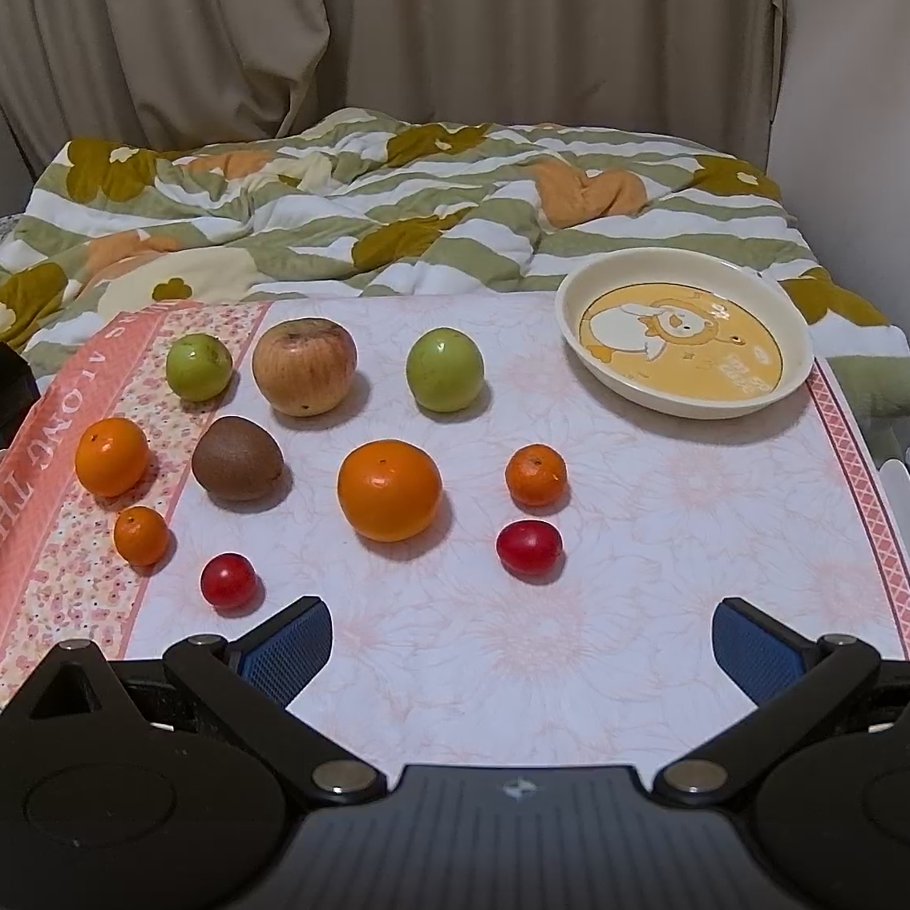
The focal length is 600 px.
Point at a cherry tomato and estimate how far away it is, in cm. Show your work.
Pixel: (527, 546)
Opposite edges: (496, 548), (562, 548)
Span in pixels = 562 − 496 = 66 px
True span ≈ 3.5 cm
Depth = focal length × true span / span in pixels = 600 × 3.5 / 66 = 31.8 cm
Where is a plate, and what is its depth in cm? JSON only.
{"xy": [686, 341], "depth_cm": 45.4}
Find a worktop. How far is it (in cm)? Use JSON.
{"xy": [671, 576], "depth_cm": 32.7}
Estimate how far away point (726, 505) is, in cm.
35.9
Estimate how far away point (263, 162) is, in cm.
107.2
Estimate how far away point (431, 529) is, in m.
0.348
